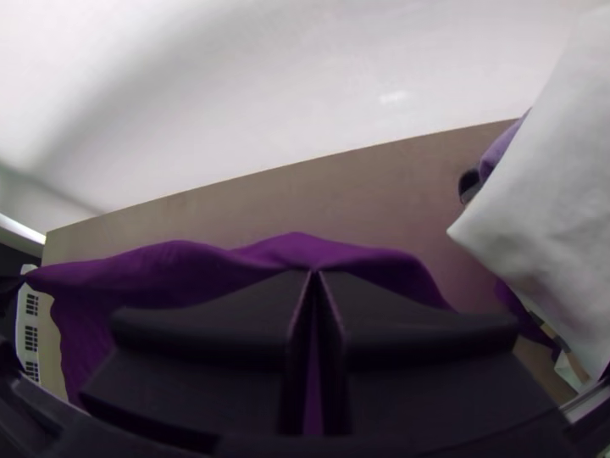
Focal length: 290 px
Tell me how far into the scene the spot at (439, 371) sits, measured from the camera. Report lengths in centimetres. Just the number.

4

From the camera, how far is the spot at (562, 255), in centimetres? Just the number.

6

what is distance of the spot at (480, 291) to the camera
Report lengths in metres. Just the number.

0.17

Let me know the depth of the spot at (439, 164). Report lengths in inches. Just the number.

8

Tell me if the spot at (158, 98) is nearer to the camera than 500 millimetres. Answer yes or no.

yes

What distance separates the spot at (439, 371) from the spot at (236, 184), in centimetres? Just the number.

27

